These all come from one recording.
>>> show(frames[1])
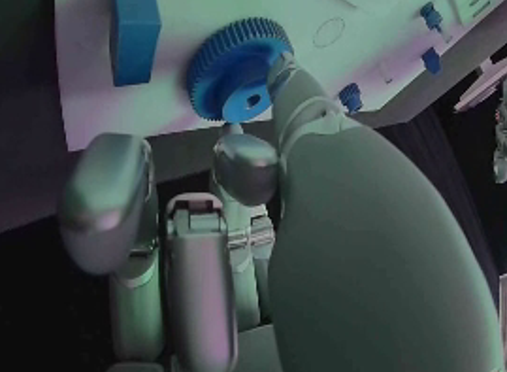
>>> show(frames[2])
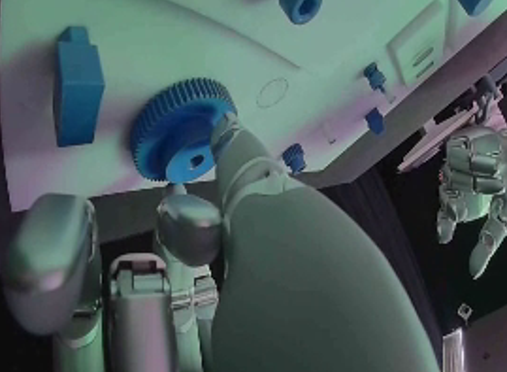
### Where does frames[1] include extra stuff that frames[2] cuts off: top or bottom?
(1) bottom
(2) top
1

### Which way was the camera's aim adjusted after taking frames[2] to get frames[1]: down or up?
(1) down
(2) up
1

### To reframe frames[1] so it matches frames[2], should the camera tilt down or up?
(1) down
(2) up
2

